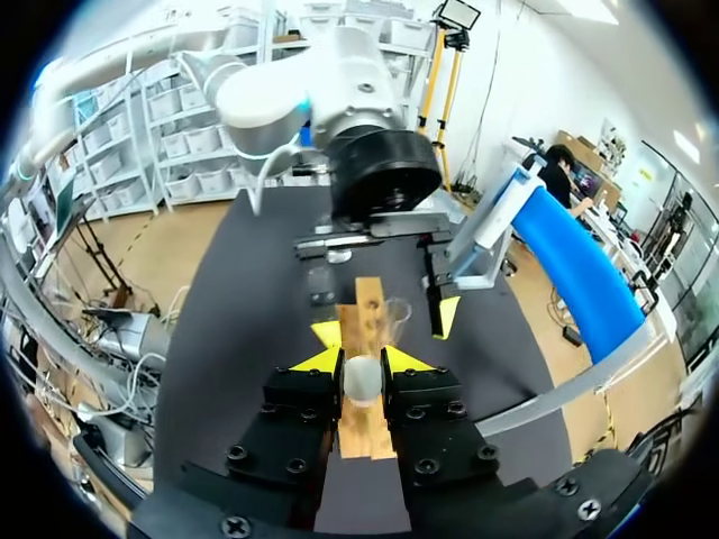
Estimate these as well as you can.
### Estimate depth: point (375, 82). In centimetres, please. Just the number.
18.1

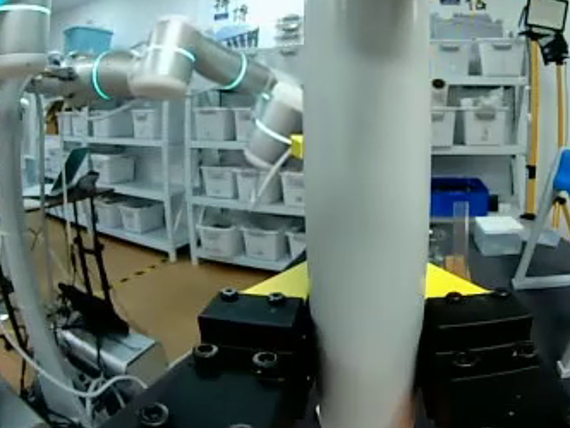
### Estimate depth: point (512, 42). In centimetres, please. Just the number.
162.0

